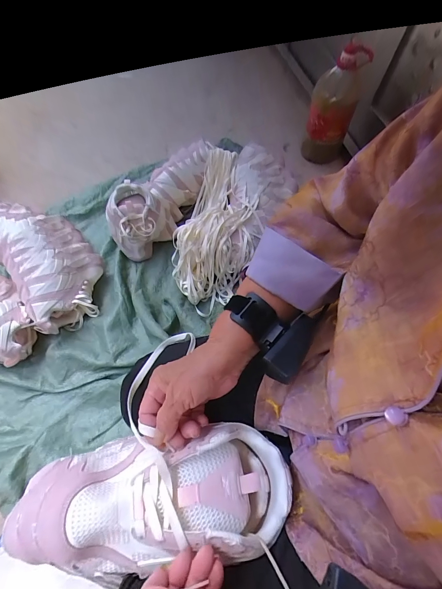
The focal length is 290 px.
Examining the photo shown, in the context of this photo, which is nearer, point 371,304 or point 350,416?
point 350,416

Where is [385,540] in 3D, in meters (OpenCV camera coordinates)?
(0.136, 0.202, 0.239)

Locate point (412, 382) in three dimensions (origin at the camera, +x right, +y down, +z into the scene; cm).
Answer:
(11.4, 5.2, 17.3)

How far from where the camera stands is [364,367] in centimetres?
20.7

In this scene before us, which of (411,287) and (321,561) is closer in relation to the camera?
(411,287)

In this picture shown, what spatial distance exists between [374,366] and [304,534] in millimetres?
199

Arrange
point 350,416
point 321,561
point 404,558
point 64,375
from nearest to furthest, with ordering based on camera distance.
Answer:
1. point 350,416
2. point 404,558
3. point 321,561
4. point 64,375

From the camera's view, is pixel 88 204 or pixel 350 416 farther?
pixel 88 204

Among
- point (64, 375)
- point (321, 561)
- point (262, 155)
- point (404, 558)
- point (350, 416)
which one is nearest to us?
point (350, 416)

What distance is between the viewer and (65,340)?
79.5 centimetres

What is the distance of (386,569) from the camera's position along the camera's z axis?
23.9 cm

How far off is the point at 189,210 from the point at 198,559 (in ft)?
3.058

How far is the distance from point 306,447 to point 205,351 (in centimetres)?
13.5

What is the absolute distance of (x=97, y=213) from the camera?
3.535ft

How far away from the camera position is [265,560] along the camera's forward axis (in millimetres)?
274

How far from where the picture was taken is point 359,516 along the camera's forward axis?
0.819 ft

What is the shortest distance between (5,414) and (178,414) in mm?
685

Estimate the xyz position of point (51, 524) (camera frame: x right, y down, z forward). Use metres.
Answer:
(-0.150, 0.204, 0.257)

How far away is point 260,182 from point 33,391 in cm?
87.2

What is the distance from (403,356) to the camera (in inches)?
7.53

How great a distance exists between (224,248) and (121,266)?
0.337 meters

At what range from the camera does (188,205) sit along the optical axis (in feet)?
3.525

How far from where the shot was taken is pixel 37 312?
731 mm
